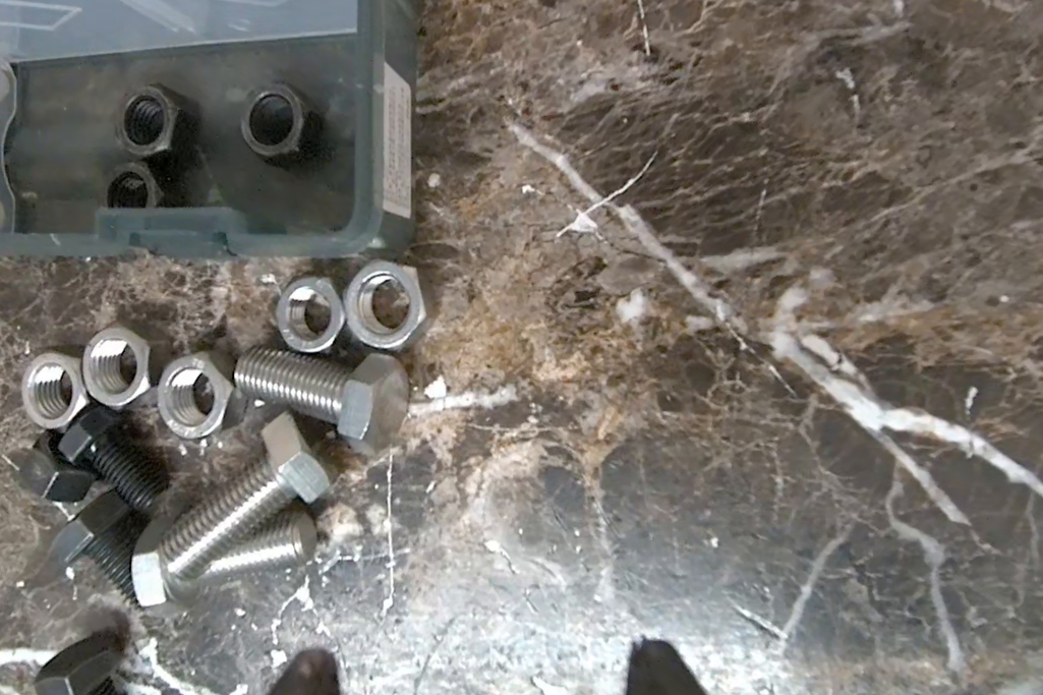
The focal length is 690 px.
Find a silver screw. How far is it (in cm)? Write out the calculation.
Location: (360, 396)
Opposite edges: (259, 348), (403, 417)
Size in the image = sqrt((403 - 259)^2 + (417 - 348)^2) = 160 px
Actual size ≈ 4.7 cm
Distance from the camera = focal length * actual size / size in the image = 690 * 4.7 / 160 = 20.3 cm
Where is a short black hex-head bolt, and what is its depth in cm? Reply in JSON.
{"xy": [75, 685], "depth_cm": 20.8}
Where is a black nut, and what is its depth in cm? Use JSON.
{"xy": [279, 125], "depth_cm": 21.1}
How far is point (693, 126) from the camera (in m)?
0.191
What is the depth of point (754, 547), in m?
0.185
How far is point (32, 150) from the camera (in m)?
0.236
